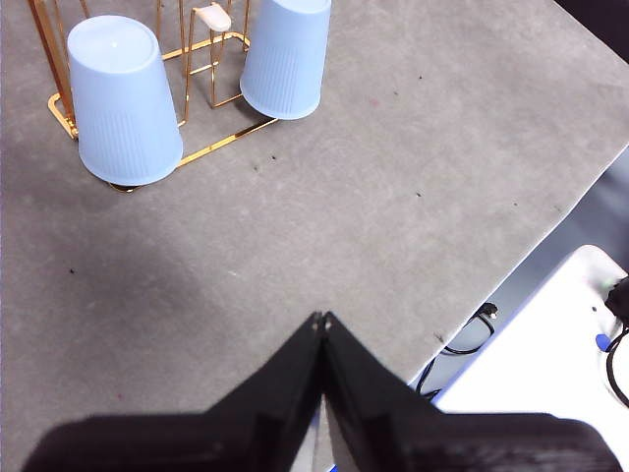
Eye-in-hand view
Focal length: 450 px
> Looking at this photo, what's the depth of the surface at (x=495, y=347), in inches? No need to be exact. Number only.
17
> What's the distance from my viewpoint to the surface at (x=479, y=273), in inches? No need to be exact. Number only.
18
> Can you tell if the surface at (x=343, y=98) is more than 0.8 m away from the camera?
no
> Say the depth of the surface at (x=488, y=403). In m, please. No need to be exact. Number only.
0.41
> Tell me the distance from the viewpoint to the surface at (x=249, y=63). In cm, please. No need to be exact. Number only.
43
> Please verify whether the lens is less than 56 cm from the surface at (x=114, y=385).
yes
